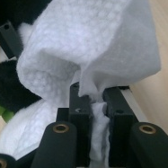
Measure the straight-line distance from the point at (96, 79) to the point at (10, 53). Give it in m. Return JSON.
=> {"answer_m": 0.070}
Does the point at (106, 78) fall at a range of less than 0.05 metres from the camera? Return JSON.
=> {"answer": false}
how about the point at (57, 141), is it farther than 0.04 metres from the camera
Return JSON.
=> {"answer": true}
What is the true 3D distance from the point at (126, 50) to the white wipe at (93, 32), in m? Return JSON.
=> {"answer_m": 0.015}
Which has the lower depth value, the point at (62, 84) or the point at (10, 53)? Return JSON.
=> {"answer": "point at (62, 84)"}
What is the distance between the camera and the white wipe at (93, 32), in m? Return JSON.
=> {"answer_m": 0.077}
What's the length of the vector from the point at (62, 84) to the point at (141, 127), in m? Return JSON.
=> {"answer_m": 0.043}
